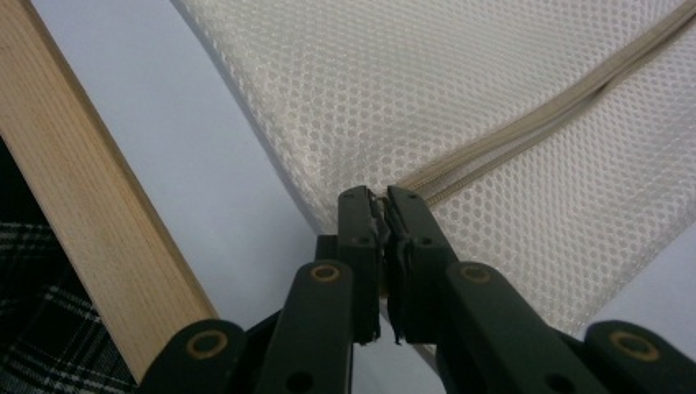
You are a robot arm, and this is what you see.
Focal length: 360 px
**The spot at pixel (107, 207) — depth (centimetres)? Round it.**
13 cm

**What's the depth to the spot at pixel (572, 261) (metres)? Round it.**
0.12 m

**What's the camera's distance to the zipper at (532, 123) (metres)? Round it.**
0.14 m

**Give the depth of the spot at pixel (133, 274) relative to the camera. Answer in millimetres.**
124 mm

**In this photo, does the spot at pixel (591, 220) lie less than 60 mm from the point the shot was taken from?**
no

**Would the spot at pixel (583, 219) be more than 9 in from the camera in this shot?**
no

